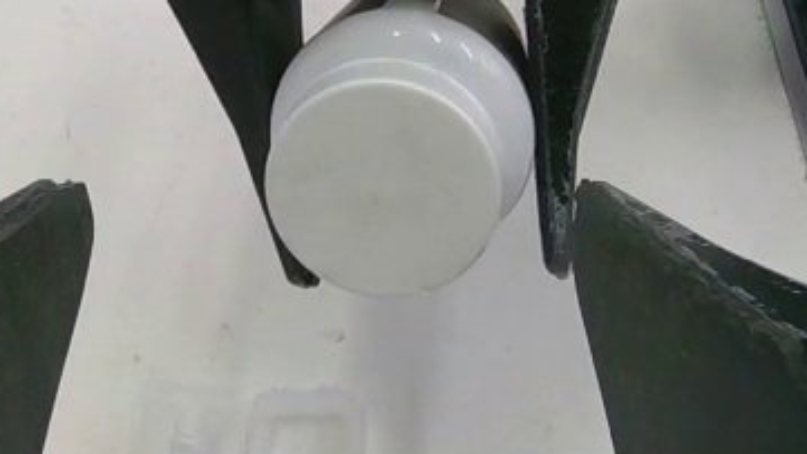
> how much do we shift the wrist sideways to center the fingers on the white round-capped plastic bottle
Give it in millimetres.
right 12
